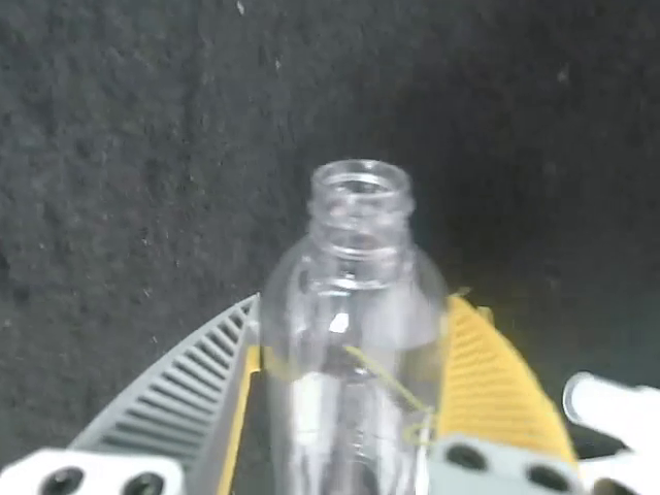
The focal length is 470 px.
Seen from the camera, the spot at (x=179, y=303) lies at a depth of 0.15 metres.
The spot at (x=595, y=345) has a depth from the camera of 0.16 metres.
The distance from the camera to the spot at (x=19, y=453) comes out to 0.18 metres.
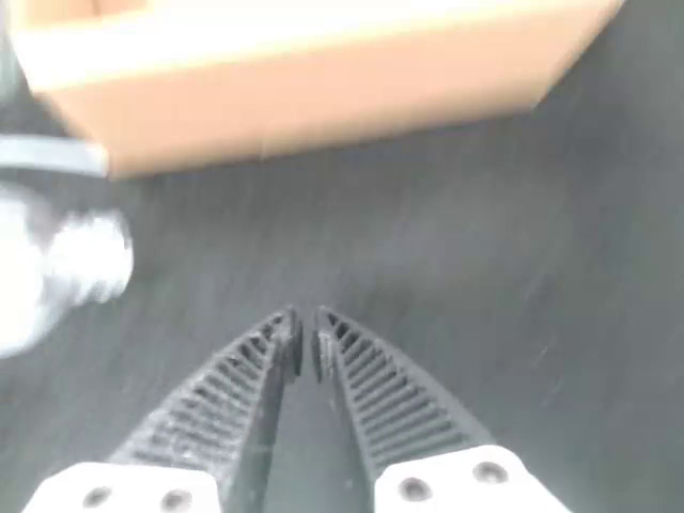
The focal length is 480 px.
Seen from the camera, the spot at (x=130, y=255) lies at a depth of 0.15 metres.
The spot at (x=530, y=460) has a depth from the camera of 0.15 metres.
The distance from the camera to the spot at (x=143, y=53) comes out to 0.11 metres.
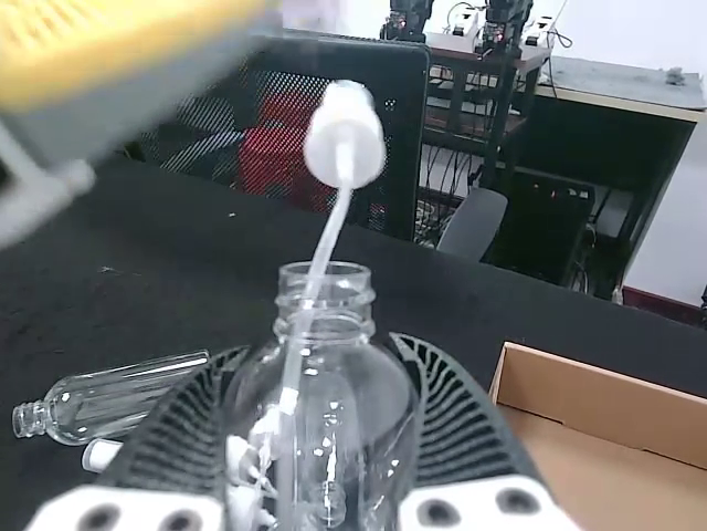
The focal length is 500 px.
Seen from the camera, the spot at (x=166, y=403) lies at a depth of 0.10 metres.
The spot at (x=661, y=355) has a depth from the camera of 0.45 metres.
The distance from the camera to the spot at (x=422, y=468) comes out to 0.09 metres.
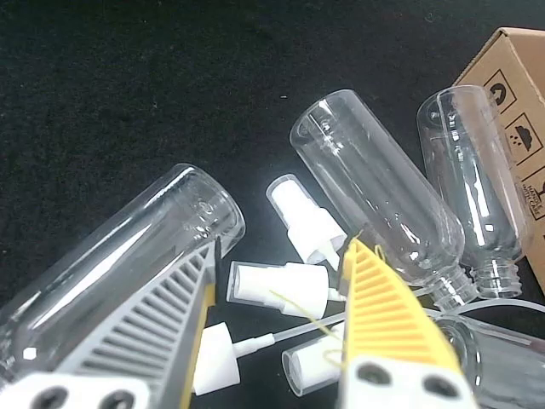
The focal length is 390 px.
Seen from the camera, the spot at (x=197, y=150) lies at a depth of 0.21 metres.
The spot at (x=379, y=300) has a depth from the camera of 0.11 metres.
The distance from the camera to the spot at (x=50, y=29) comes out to 0.24 metres.
